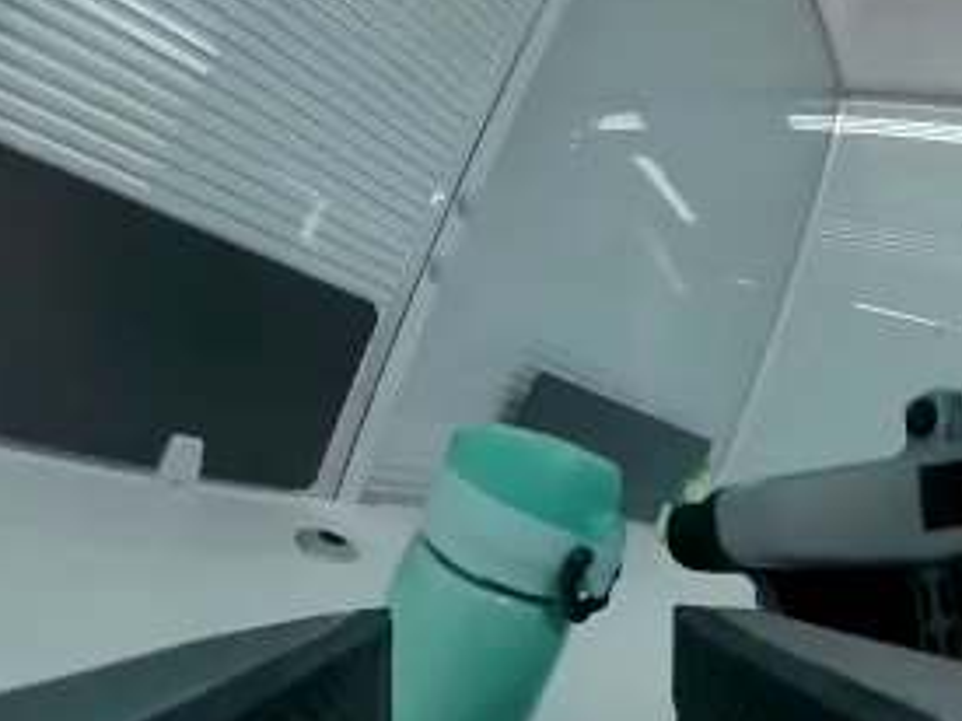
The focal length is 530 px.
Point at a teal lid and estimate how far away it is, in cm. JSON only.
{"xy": [522, 470], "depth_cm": 15.2}
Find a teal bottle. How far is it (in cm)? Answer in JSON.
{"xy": [515, 551], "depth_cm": 14.1}
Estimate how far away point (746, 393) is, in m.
1.598
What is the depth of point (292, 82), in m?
0.491
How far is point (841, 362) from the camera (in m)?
1.477
